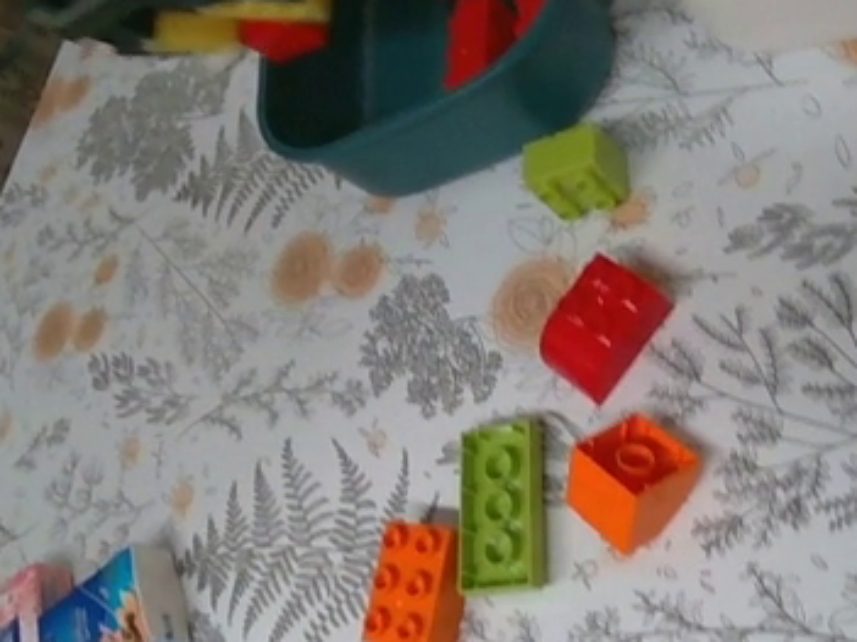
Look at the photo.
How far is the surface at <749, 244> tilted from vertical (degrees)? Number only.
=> 90
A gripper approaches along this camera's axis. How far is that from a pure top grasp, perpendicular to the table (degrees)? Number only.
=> 43
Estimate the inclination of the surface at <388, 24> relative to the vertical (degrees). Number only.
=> 85
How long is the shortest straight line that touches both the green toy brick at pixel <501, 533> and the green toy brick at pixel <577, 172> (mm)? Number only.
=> 84
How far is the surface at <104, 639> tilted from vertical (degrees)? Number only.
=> 85
